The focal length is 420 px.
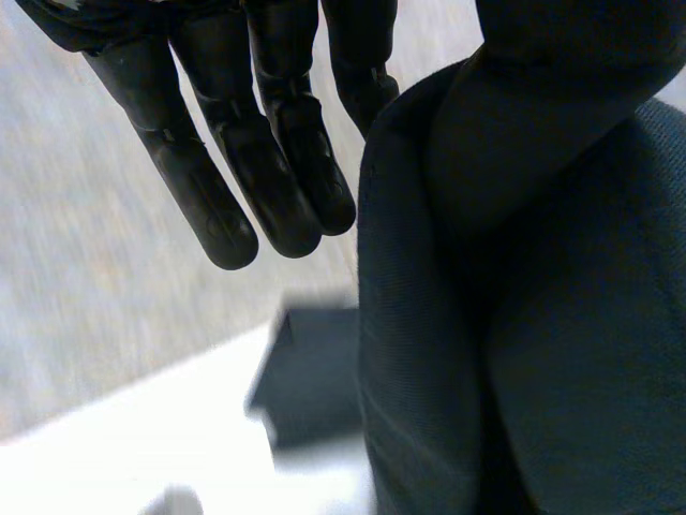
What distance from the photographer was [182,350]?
0.557 meters

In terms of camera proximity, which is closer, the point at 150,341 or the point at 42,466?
the point at 42,466

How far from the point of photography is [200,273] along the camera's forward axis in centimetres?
55.6

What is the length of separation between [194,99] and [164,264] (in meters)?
0.213

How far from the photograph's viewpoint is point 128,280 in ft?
1.729

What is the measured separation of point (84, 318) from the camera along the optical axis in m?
0.514

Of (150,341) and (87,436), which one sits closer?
(87,436)

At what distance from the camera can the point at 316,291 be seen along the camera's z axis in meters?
0.613

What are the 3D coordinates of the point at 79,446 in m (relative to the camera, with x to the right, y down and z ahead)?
(-0.279, 0.196, 0.441)

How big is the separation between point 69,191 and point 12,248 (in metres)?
0.090

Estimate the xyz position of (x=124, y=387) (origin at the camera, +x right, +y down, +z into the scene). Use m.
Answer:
(-0.281, 0.163, 0.536)

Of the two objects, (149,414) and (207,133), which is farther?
(207,133)

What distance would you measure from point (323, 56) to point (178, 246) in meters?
0.327

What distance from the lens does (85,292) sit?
51.2 cm

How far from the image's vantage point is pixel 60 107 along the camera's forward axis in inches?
19.12

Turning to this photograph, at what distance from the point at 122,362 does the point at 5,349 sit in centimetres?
12.5

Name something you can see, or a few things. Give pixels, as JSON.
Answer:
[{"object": "cloth", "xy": [558, 376]}]

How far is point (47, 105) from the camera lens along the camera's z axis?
1.580ft
